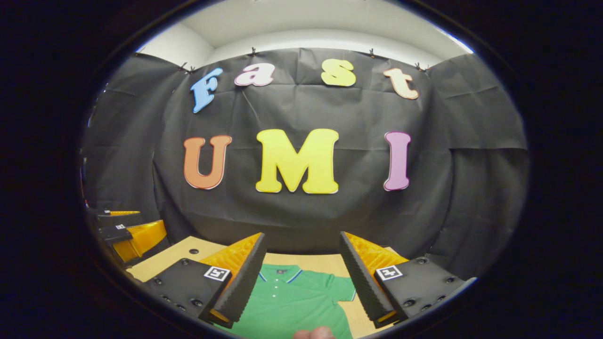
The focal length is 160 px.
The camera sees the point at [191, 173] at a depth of 62.2 centimeters.
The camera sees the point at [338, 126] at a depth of 65.0 centimeters.
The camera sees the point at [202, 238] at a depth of 62.7 centimeters.
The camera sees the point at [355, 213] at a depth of 62.2 centimeters.
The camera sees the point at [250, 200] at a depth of 62.5 centimeters.
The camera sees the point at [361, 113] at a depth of 65.6 centimeters.
